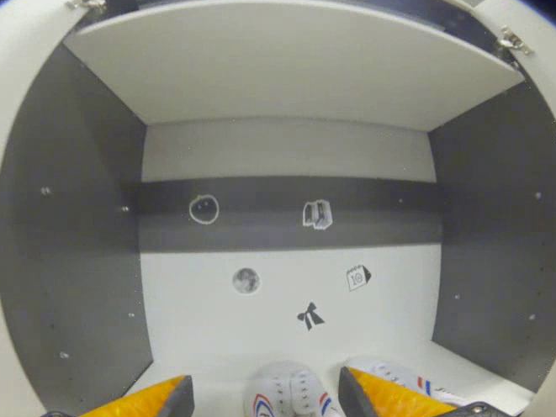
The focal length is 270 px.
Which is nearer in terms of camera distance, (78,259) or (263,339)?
(78,259)

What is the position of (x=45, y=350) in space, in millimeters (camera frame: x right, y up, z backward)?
(-197, -129, -132)

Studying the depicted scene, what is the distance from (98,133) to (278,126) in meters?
0.280

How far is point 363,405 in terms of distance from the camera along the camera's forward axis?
8.7 centimetres

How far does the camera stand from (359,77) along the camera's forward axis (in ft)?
1.024

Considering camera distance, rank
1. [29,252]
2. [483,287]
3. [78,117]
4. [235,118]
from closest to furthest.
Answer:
[29,252] → [78,117] → [483,287] → [235,118]

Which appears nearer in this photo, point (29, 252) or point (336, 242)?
point (29, 252)

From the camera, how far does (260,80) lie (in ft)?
1.060

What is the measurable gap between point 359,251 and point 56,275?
1.367 ft

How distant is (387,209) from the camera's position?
435 millimetres

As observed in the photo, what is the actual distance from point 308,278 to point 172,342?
261mm

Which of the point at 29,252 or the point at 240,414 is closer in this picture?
the point at 29,252

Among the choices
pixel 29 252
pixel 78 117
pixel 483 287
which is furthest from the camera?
pixel 483 287

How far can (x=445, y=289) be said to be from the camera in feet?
1.332

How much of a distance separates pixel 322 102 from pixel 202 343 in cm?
48.1

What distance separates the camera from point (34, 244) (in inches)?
6.03

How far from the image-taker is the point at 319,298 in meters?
0.407

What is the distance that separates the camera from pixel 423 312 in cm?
41.9

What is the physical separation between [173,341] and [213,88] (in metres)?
0.452

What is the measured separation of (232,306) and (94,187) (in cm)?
28.5

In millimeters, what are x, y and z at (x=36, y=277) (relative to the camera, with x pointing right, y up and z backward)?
(-200, -56, -149)

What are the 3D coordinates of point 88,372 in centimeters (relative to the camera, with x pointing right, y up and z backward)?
(-20.2, -19.3, -18.1)

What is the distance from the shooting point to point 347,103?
39.1 cm
